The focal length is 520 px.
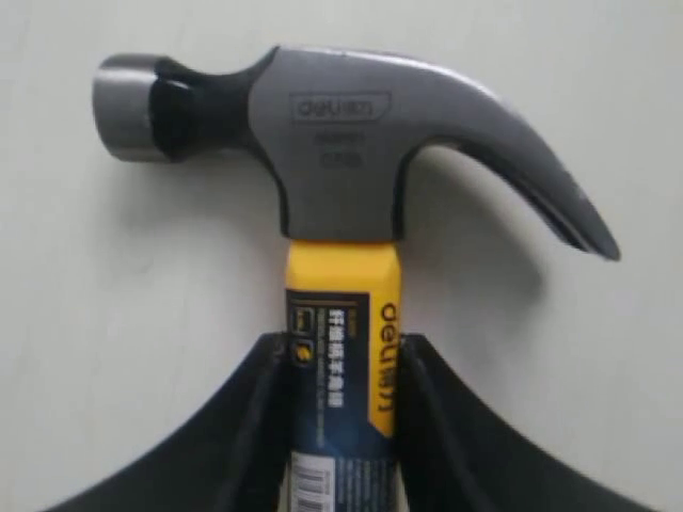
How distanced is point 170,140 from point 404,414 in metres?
0.07

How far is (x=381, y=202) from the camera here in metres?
0.10

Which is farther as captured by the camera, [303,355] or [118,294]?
[118,294]

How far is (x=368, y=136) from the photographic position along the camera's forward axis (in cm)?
9.3

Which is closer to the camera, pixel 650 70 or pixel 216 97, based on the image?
pixel 216 97

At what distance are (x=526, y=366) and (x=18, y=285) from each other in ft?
0.42

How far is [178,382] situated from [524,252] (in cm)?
9.2

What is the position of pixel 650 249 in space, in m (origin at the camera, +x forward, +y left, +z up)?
(0.131, -0.077, -0.004)

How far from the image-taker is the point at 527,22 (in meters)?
0.13

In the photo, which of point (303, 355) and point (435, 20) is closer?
point (303, 355)

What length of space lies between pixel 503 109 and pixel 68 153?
0.10m

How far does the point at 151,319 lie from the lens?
0.13 m

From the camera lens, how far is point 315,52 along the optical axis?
0.09m

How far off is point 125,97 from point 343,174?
0.139 ft

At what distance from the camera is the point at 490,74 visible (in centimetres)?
13.0

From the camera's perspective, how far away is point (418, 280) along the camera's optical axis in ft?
0.43

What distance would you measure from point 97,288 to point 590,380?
0.12 meters

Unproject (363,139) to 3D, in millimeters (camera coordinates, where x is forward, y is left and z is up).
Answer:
(93, -4, 16)

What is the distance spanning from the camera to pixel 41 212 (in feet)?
0.43

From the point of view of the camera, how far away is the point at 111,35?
13.1 cm

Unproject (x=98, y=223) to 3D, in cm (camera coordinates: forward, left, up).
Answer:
(13.2, 6.0, 0.2)
